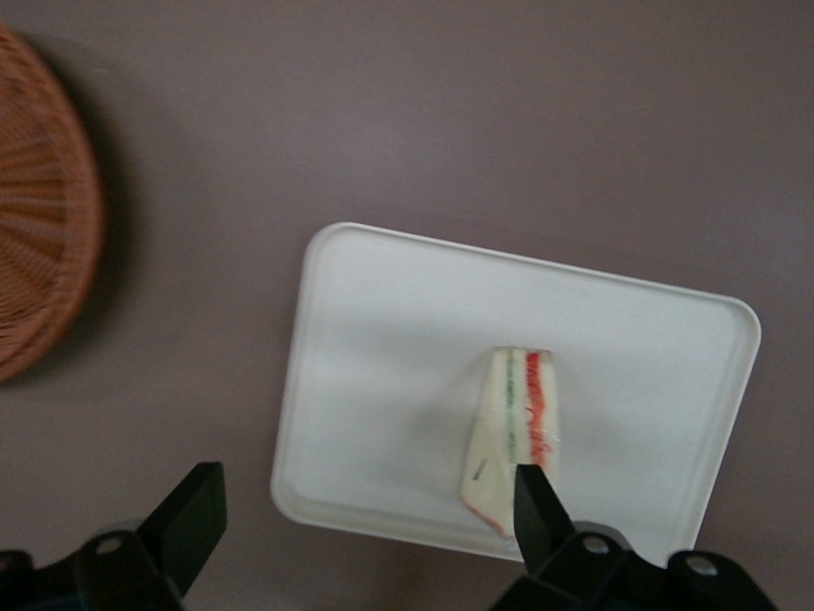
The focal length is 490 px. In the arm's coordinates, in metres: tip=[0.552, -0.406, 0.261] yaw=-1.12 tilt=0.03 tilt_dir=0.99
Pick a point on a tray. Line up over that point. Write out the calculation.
Tray: pixel (383, 330)
Going straight down, the gripper lands at: (398, 331)
Gap right in the image ≈ -0.013 m
Gap up in the image ≈ 0.001 m
Image right, in the arm's axes = (cos(yaw), sin(yaw)) = (cos(-1.12), sin(-1.12)) = (0.436, -0.900)
Image up, in the arm's axes = (-sin(yaw), cos(yaw)) = (0.900, 0.436)
Move = gap right × image right + gap up × image up = -0.013 × (0.436, -0.900) + 0.001 × (0.900, 0.436) = (-0.005, 0.012) m
Target = tip + move = (0.552, -0.406) + (-0.005, 0.012) = (0.547, -0.394) m
Length of the move = √((-0.005)² + 0.012²) = 0.013 m
Lined up already (within 0.02 m)? 0.013 < 0.02, so yes
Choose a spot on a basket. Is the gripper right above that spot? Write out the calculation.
Basket: pixel (38, 217)
Going straight down, the gripper lands at: (398, 331)
Gap right in the image ≈ -0.282 m
Gap up in the image ≈ 0.097 m
Image right, in the arm's axes = (cos(yaw), sin(yaw)) = (cos(-1.12), sin(-1.12)) = (0.436, -0.900)
Image up, in the arm's axes = (-sin(yaw), cos(yaw)) = (0.900, 0.436)
Move = gap right × image right + gap up × image up = -0.282 × (0.436, -0.900) + 0.097 × (0.900, 0.436) = (-0.036, 0.296) m
Target = tip + move = (0.552, -0.406) + (-0.036, 0.296) = (0.516, -0.110) m
Length of the move = √((-0.036)² + 0.296²) = 0.298 m
Lined up (within 0.02 m)? 0.298 ≥ 0.02, so no
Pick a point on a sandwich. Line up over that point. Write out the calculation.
Sandwich: pixel (514, 428)
Going straight down, the gripper lands at: (398, 331)
Gap right in the image ≈ 0.089 m
Gap up in the image ≈ -0.067 m
Image right, in the arm's axes = (cos(yaw), sin(yaw)) = (cos(-1.12), sin(-1.12)) = (0.436, -0.900)
Image up, in the arm's axes = (-sin(yaw), cos(yaw)) = (0.900, 0.436)
Move = gap right × image right + gap up × image up = 0.089 × (0.436, -0.900) + (-0.067) × (0.900, 0.436) = (-0.021, -0.109) m
Target = tip + move = (0.552, -0.406) + (-0.021, -0.109) = (0.531, -0.515) m
Length of the move = √((-0.021)² + (-0.109)²) = 0.111 m
Lined up already (within 0.02 m)? 0.111 ≥ 0.02, so no
